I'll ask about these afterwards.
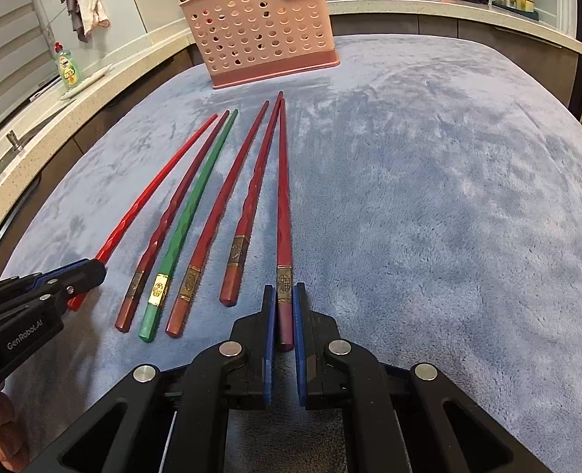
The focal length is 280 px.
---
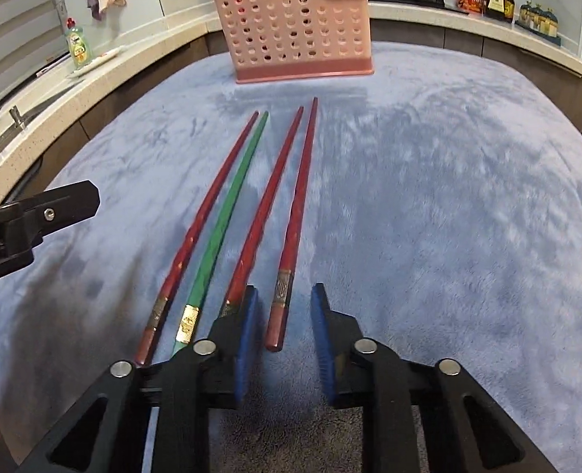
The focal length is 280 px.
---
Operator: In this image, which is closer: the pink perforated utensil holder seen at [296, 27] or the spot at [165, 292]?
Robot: The spot at [165, 292] is closest.
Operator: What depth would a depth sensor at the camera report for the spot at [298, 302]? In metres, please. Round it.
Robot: Looks like 0.13 metres.
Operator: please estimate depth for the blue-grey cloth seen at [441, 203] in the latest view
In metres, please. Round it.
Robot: The blue-grey cloth seen at [441, 203] in the latest view sits about 0.15 metres away.
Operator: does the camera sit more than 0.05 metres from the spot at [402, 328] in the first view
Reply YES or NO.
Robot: YES
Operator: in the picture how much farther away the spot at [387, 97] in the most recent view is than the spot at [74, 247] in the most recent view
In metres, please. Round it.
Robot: Around 0.06 metres deeper.
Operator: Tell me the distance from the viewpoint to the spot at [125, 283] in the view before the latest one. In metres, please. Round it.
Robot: Maybe 0.16 metres.
